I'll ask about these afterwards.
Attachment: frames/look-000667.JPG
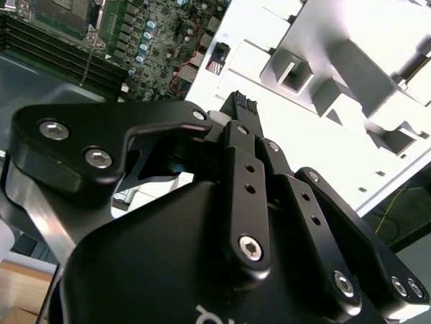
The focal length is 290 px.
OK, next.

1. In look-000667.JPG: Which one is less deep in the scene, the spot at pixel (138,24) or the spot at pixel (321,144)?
the spot at pixel (138,24)
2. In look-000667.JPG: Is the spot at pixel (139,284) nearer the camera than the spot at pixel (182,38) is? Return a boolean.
true
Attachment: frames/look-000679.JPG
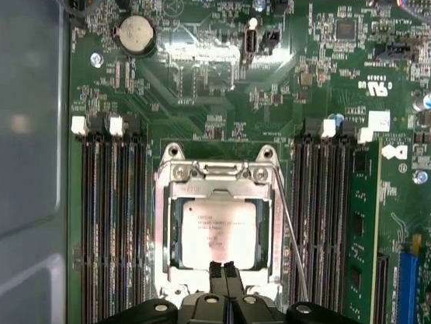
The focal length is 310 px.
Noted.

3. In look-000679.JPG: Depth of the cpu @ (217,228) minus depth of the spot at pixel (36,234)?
0.025 m
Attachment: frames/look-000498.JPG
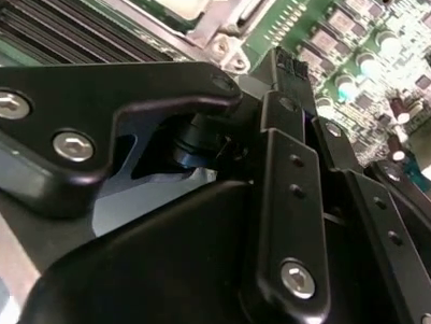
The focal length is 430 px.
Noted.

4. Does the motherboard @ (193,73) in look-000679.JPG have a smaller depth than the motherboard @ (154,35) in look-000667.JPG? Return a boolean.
true
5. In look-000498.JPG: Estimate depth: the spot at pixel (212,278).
0.071 m
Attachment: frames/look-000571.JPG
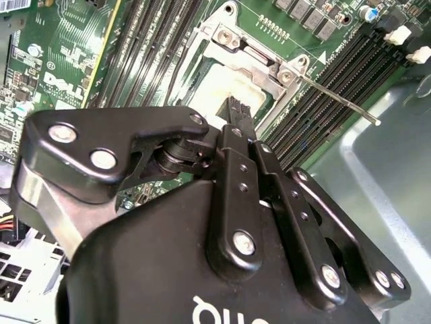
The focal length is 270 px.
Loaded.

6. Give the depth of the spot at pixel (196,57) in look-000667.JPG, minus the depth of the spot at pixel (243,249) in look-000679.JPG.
0.123 m
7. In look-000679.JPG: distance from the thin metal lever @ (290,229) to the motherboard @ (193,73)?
0.110 m
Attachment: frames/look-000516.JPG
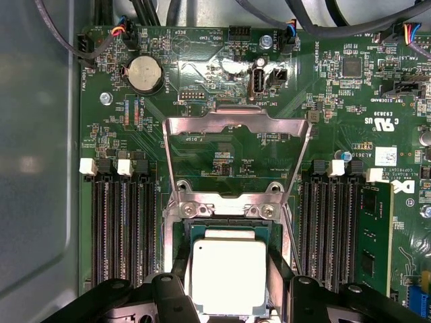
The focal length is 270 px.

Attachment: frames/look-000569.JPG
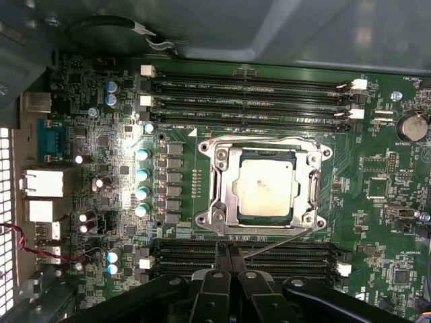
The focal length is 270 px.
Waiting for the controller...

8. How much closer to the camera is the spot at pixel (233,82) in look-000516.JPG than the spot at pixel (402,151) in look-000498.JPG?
0.044 m
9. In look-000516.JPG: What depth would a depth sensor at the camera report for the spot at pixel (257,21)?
0.171 m
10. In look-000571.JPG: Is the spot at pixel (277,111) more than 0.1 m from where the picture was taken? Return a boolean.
true
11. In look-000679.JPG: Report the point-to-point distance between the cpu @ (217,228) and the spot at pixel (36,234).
0.096 m
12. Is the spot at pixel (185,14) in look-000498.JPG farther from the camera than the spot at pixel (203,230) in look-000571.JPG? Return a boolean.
true
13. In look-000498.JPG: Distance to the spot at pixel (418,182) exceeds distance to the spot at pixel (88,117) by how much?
0.131 m
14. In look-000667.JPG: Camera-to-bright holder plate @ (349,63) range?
0.297 m
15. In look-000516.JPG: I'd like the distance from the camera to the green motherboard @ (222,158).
0.161 m
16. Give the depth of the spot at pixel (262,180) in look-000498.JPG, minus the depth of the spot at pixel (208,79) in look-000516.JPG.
-0.070 m
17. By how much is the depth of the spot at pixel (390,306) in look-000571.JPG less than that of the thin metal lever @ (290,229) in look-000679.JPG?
0.096 m
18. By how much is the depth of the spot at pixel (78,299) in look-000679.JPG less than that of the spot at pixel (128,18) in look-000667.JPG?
0.119 m
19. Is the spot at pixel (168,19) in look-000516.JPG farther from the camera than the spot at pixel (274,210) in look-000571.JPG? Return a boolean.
true
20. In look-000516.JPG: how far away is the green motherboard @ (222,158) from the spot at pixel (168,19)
0.098 m
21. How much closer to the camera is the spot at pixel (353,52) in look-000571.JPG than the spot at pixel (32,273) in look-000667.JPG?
0.859 m
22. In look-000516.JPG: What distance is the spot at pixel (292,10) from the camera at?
0.128 m
